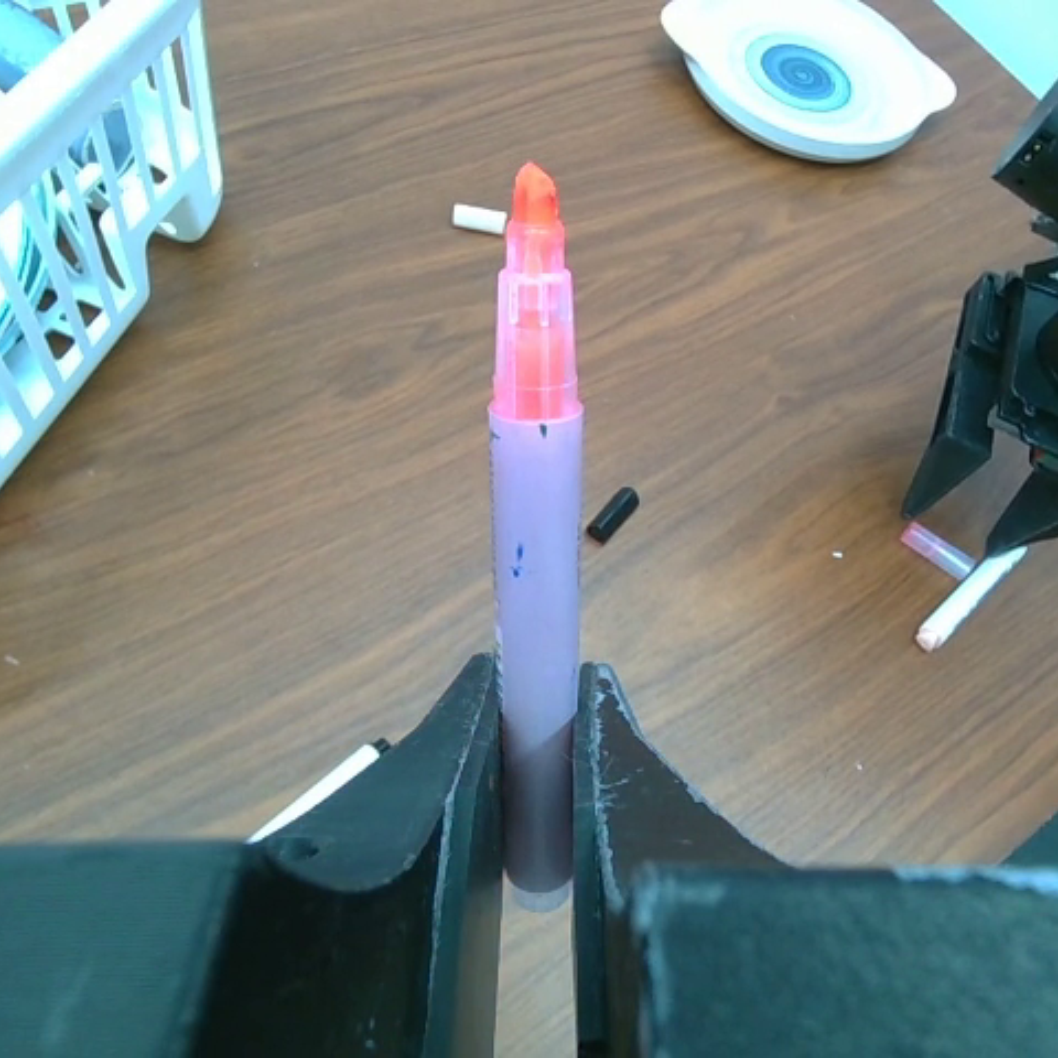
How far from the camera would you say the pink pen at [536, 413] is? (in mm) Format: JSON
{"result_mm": 96}
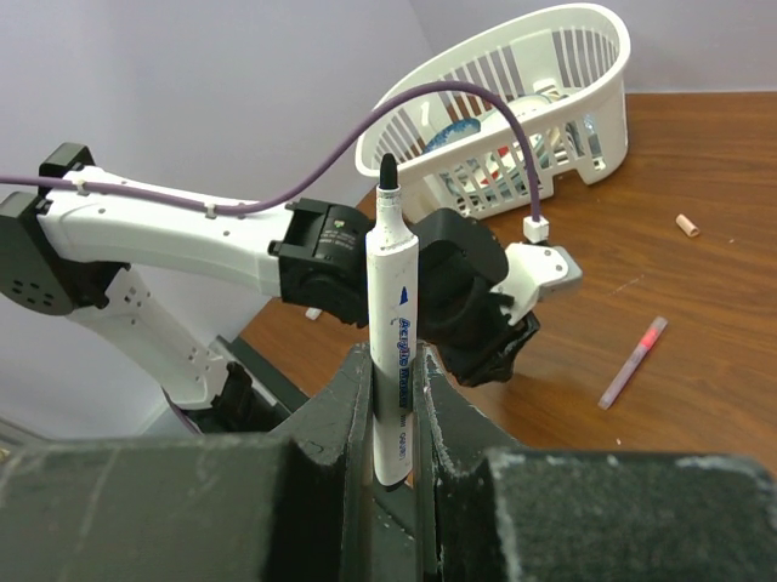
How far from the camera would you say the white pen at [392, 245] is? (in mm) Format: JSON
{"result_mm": 112}
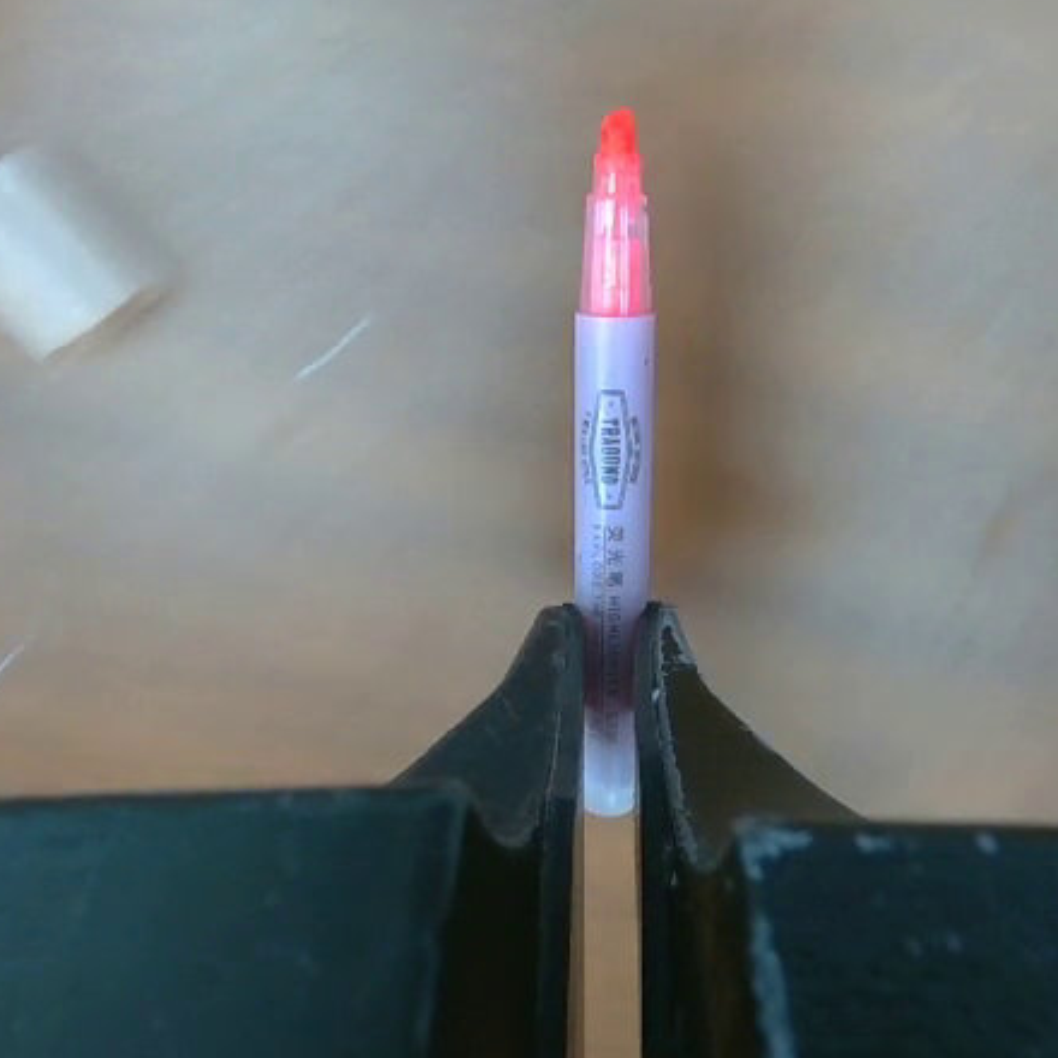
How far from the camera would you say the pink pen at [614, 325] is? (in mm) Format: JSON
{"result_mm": 126}
